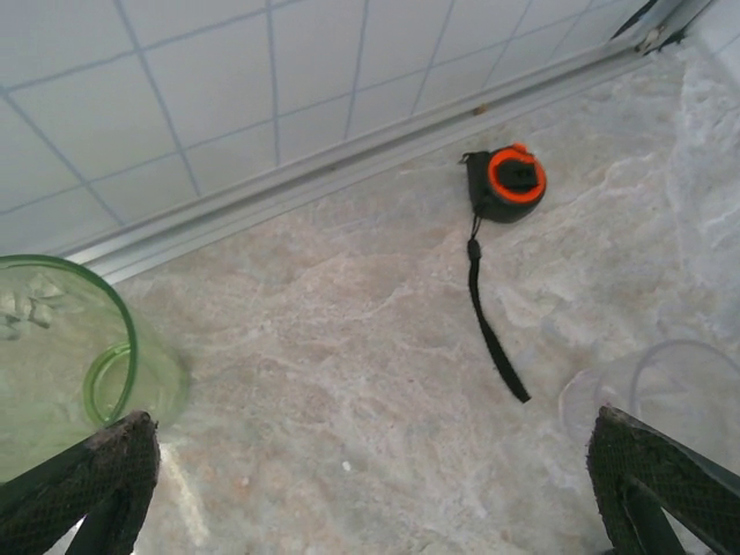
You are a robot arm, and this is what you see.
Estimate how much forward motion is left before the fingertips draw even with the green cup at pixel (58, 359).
154 millimeters.
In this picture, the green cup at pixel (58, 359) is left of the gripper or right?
Left.
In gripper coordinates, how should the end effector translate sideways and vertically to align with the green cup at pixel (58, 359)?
Left by 195 millimeters and down by 99 millimeters.
